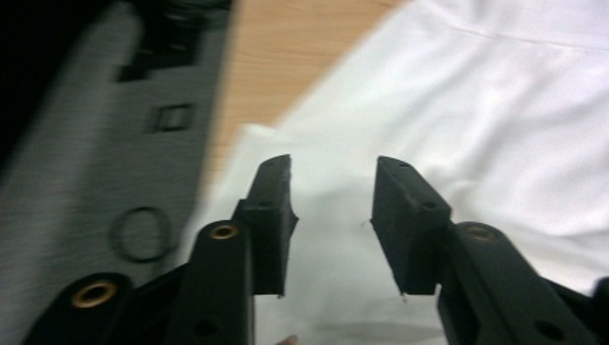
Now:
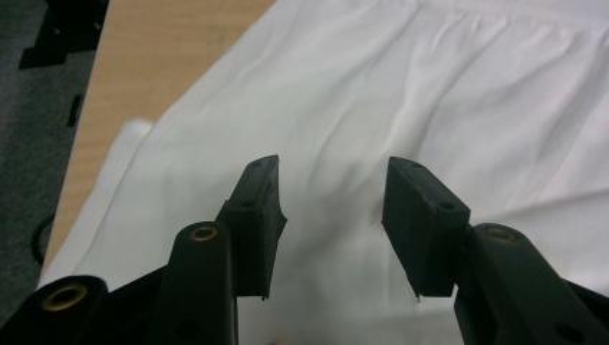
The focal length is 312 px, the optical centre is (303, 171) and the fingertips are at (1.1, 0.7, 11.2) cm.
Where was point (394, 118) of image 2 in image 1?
[467, 133]
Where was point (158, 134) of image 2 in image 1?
[275, 137]
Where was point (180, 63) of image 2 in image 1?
[291, 81]
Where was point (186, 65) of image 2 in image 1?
[296, 82]
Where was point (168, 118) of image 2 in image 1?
[285, 125]
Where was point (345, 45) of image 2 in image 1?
[426, 68]
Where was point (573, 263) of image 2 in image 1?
out of view
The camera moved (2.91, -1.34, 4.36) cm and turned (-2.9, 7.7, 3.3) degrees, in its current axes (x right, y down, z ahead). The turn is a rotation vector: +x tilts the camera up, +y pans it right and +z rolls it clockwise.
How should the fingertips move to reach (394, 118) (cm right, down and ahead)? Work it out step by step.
Match in image 1: (467, 133)
Lens distortion: small, but there's too little parallax to triangulate reliably
Depth by eye ≈ 18.2 cm
Right of the camera = (x - centre x) · depth / focal length = (394 - 303) · 18.2 / 312 = 5.3 cm
Down from the camera = (y - centre y) · depth / focal length = (118 - 171) · 18.2 / 312 = -3.1 cm
From the fingertips = (right, down, depth) - fingertips = (5.3, -3.1, 18.2) - (1.1, 0.7, 11.2) = (4.2, -3.8, 7.0) cm
Between the fingers? no
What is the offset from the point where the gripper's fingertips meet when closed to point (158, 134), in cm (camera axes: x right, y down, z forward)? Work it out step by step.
Match in image 1: (275, 137)
Lens distortion: small
With the camera's turn undone = (275, 137) rotated by (2.9, -7.7, -3.3) degrees = (229, 123)
Shift in x = 229 - 158 = 71 px
Pixels from centre = 229 - 303 = -74 px
Depth = (focal length · move right - pixels from centre · move ahead) / shift = (312 · 2.91 - (-74) · 4.36) / 71 = (907.92 - (-322.64)) / 71 = 1230.56 / 71 = 17.3 cm
Right of the camera = (x - centre x) · depth / focal length = (158 - 303) · 17.3 / 312 = -8.0 cm
Down from the camera = (y - centre y) · depth / focal length = (134 - 171) · 17.3 / 312 = -2.1 cm
From the fingertips = (right, down, depth) - fingertips = (-8.0, -2.1, 17.3) - (1.1, 0.7, 11.2) = (-9.1, -2.8, 6.1) cm
Between the fingers? no
